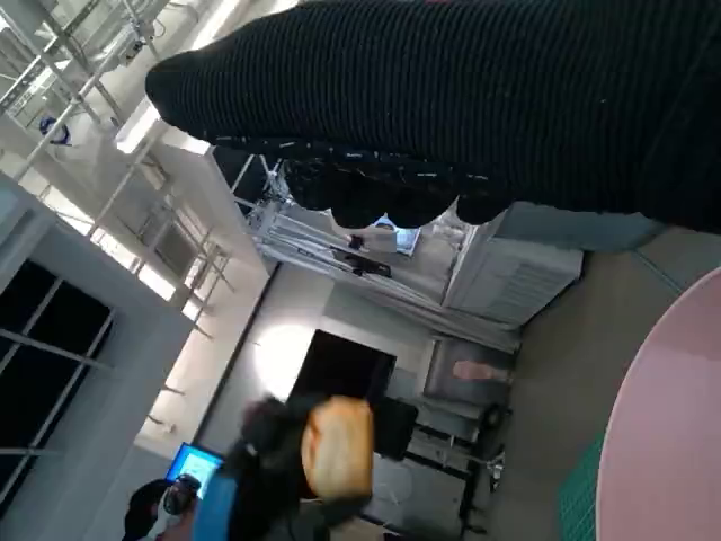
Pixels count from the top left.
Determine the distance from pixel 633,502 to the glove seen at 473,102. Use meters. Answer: About 0.253 m.
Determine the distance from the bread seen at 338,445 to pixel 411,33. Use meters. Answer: About 0.230 m.
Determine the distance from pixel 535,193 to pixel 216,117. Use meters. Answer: About 0.074 m.
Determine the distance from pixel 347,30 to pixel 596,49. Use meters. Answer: About 0.051 m.
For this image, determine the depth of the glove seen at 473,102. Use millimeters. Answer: Estimated at 93 mm.
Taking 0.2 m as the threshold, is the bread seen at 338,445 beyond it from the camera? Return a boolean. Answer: true
